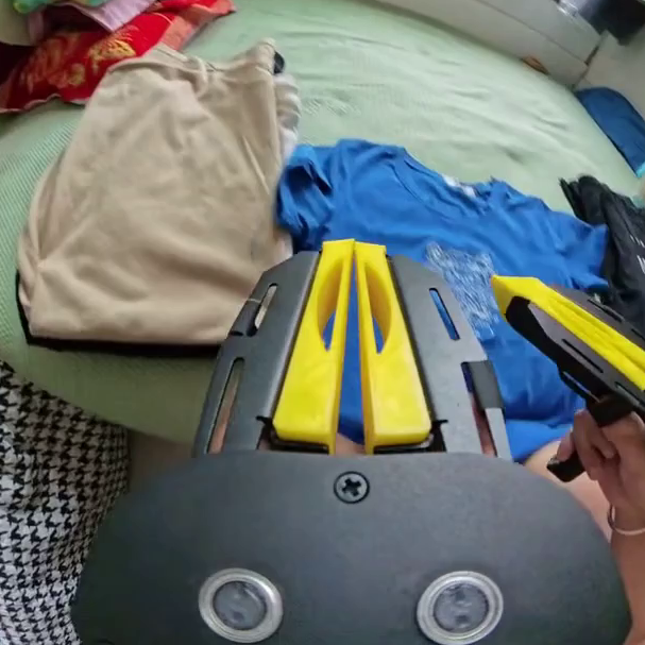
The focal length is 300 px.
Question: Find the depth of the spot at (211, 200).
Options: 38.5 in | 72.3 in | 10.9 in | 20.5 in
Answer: 10.9 in

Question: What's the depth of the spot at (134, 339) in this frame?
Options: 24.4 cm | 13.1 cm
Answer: 24.4 cm

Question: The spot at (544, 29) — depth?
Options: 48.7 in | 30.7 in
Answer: 30.7 in

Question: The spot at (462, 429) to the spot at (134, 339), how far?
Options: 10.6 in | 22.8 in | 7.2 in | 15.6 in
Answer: 10.6 in

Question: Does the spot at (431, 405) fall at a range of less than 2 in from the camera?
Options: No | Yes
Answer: No

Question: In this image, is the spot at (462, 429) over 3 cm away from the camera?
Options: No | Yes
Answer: Yes

